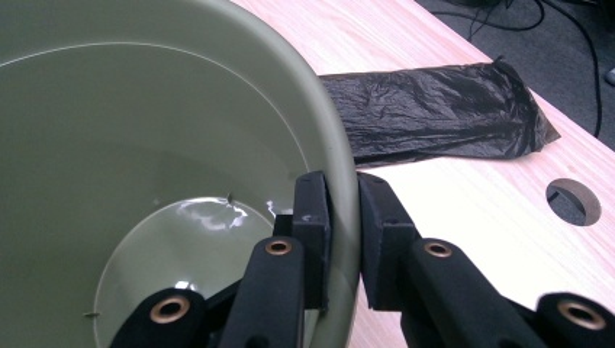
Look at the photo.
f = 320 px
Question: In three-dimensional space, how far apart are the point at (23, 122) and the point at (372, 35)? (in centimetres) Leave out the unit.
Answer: 36.3

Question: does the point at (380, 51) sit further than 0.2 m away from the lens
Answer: yes

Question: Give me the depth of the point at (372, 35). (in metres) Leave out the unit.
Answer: 0.399

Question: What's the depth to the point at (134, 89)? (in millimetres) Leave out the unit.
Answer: 177

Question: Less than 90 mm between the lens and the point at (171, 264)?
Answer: no

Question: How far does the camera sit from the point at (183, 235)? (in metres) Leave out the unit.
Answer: 0.205

